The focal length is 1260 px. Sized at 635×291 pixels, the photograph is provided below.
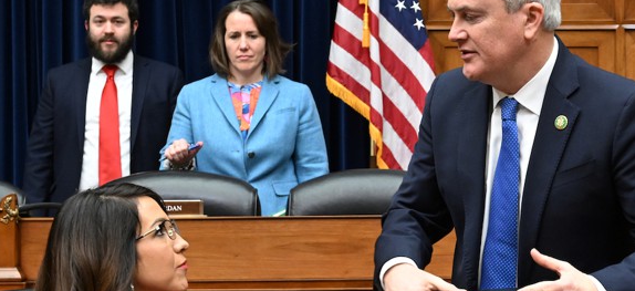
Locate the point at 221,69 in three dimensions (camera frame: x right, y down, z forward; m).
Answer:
(-0.41, -0.33, 5.36)

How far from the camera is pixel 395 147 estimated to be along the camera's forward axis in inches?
247

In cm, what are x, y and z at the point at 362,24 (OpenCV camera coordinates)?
(23, -61, 634)

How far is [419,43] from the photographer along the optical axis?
6.32 meters

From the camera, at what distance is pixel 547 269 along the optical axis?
2.46m

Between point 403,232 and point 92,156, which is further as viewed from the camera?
point 92,156

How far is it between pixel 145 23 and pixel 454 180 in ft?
14.4

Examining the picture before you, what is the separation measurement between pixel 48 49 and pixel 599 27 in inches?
114

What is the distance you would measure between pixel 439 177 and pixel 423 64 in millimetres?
3801

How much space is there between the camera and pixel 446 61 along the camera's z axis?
662cm

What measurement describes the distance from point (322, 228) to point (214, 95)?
1.61 m

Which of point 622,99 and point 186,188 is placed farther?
point 186,188

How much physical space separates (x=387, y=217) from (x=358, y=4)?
3.83m

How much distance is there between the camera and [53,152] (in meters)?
5.77

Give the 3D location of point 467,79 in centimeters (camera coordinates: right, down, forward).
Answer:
(31, -14, 263)

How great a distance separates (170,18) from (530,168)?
445 centimetres

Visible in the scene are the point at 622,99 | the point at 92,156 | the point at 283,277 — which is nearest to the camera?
the point at 622,99

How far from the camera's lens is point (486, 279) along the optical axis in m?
2.51

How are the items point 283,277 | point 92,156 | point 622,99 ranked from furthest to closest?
point 92,156 > point 283,277 > point 622,99

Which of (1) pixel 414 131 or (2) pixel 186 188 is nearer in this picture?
(2) pixel 186 188

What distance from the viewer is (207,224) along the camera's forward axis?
3.82 m

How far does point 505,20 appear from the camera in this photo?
2387 mm

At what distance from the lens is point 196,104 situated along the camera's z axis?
17.4ft
